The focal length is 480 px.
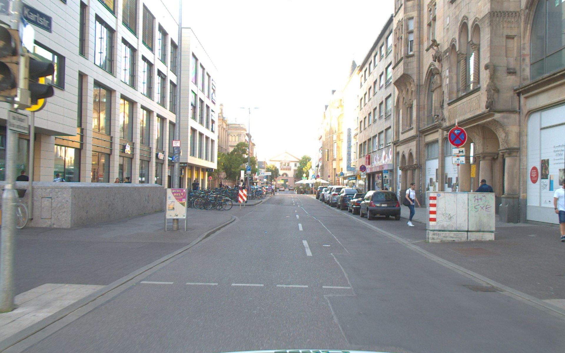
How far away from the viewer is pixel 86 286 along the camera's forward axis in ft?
24.2

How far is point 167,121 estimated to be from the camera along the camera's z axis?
5145 centimetres

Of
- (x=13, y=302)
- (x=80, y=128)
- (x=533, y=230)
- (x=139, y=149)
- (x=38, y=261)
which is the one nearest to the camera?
(x=13, y=302)

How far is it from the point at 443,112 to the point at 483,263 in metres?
16.4

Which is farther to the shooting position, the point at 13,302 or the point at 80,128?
the point at 80,128

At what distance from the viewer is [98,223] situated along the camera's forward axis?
16453 millimetres

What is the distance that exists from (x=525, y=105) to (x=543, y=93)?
1429 mm

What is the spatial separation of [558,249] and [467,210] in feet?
8.37

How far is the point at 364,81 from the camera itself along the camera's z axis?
61394 mm

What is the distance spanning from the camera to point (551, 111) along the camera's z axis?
1764 cm

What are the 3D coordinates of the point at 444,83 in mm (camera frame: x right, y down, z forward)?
(8469, -4649, 25558)

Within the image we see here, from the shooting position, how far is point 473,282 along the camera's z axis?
8.53 metres

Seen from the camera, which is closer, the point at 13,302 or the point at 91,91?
the point at 13,302

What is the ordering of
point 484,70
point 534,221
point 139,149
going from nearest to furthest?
point 534,221
point 484,70
point 139,149

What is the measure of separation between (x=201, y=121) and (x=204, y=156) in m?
4.68

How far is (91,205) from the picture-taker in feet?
52.0

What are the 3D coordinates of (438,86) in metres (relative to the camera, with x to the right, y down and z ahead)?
(9.51, -5.24, 29.78)

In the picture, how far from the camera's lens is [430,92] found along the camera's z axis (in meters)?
33.8

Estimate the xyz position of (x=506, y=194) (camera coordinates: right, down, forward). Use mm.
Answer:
(9159, 837, 19826)

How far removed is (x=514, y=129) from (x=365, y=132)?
1593 inches

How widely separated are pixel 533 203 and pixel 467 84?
277 inches

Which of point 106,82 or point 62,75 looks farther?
point 106,82

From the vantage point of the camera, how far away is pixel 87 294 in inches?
267
